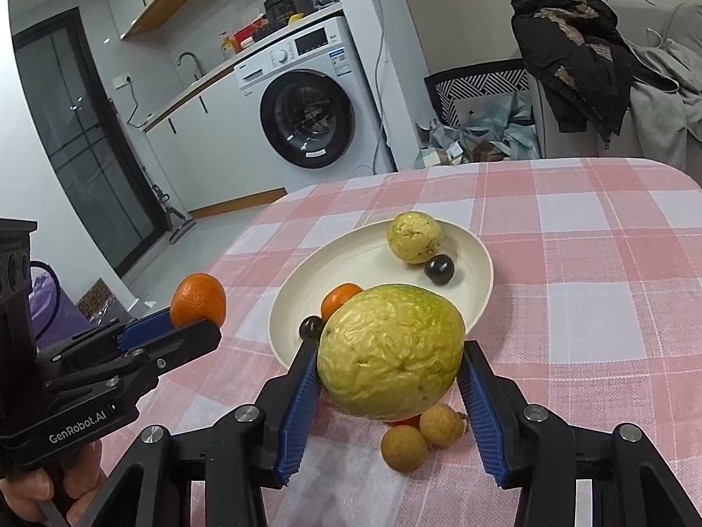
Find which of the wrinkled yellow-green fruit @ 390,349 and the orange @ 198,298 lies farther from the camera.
orange
